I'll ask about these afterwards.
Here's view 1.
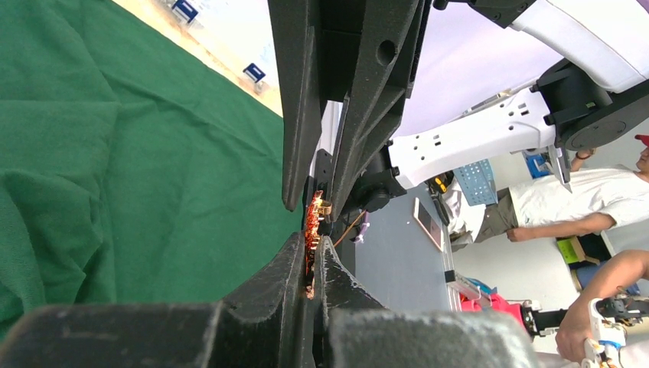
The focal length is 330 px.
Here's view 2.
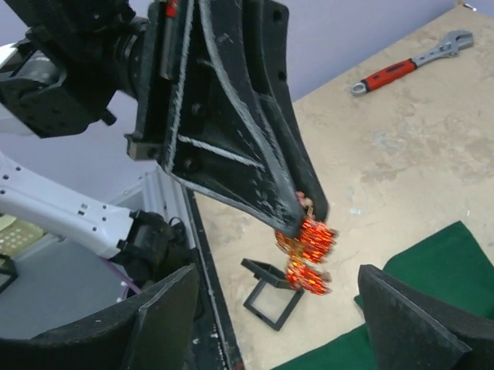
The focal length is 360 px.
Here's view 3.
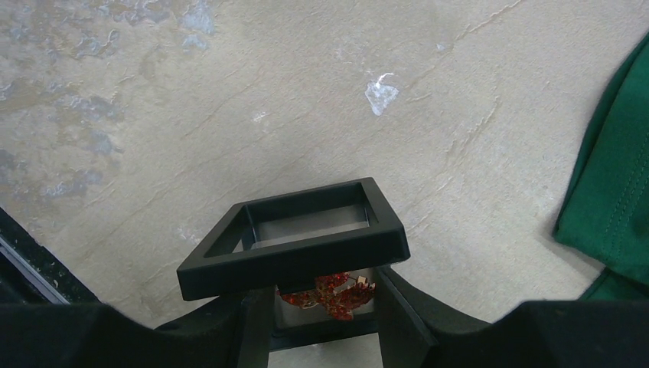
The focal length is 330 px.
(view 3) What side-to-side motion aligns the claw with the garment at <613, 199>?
138 millimetres right
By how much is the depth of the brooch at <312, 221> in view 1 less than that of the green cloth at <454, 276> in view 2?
306 millimetres
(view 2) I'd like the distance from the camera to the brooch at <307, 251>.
155 millimetres
